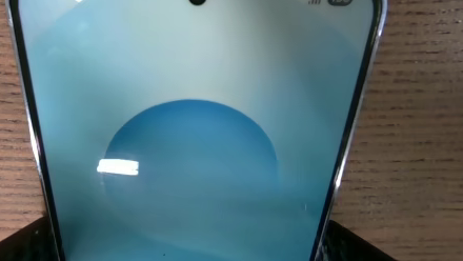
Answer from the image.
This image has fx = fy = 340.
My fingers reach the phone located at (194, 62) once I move 0.2 cm right, 5.2 cm up and 0.6 cm back.
